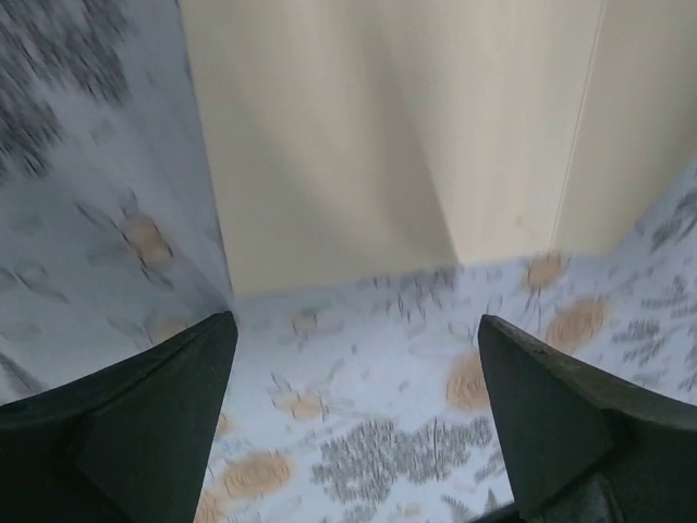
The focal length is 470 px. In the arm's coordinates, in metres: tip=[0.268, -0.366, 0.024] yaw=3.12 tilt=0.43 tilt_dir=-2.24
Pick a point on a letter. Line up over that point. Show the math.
Letter: at (332, 131)
Going straight down, the gripper lands at: (344, 304)
Error right in the picture ≈ -0.003 m
Error up in the picture ≈ 0.059 m
Picture right, in the arm's axes = (cos(yaw), sin(yaw)) = (cos(3.12), sin(3.12)) = (-1.000, 0.022)
Picture up, in the arm's axes = (-sin(yaw), cos(yaw)) = (-0.022, -1.000)
Move = error right × picture right + error up × picture up = -0.003 × (-1.000, 0.022) + 0.059 × (-0.022, -1.000) = (0.002, -0.059) m
New position = tip + move = (0.268, -0.366) + (0.002, -0.059) = (0.270, -0.425) m
Distance to move = √(0.002² + (-0.059)²) = 0.059 m
Lined up already (within 0.02 m)? 0.059 ≥ 0.02, so no
